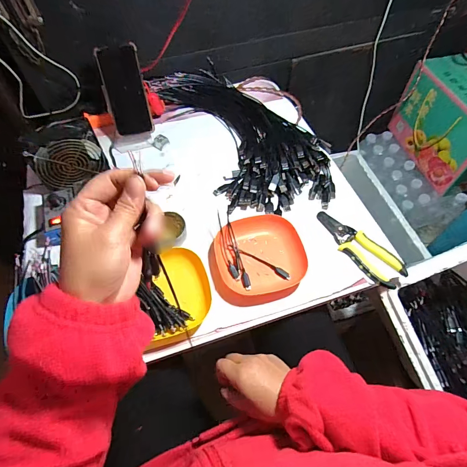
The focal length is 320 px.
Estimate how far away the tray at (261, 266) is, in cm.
52.5
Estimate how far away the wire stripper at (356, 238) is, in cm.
53.9
